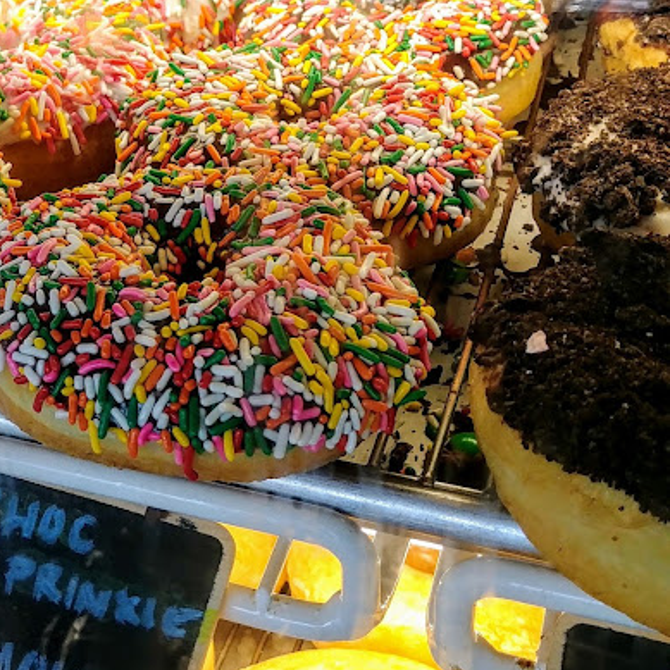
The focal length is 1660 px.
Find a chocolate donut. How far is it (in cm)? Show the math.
Position in the image: (584, 415)
Edges: (567, 250), (605, 601)
Span in the image = √((605 - 567)² + (601 - 250)²) = 353 px
Real span ≈ 7.2 cm
Distance = focal length · real span / span in the image = 1660 · 7.2 / 353 = 33.9 cm
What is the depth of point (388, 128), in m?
0.43
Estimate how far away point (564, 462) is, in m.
0.33
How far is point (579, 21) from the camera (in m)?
0.50
